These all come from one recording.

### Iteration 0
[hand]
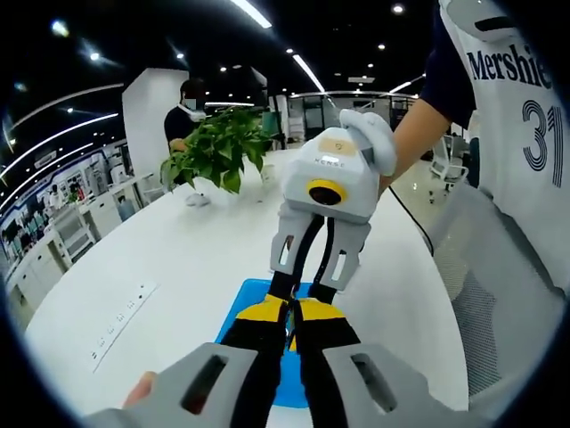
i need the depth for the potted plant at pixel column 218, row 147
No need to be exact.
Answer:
19 in

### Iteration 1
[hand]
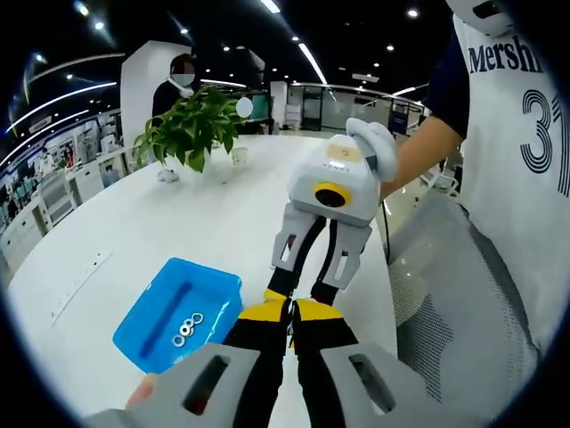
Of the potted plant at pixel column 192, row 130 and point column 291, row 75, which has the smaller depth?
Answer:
the potted plant at pixel column 192, row 130
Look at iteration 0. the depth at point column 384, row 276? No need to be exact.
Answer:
12 in
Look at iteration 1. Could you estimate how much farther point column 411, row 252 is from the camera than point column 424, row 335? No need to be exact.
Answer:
5 in
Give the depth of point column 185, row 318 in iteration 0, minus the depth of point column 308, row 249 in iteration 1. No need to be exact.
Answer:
3 in
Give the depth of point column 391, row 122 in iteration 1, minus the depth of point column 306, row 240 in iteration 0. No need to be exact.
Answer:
182 in
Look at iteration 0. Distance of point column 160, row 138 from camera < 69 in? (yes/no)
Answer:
no
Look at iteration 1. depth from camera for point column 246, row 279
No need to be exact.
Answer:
11 in
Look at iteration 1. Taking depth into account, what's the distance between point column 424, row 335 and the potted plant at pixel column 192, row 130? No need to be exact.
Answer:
26 in
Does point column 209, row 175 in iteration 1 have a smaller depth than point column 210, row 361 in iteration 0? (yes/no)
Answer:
no
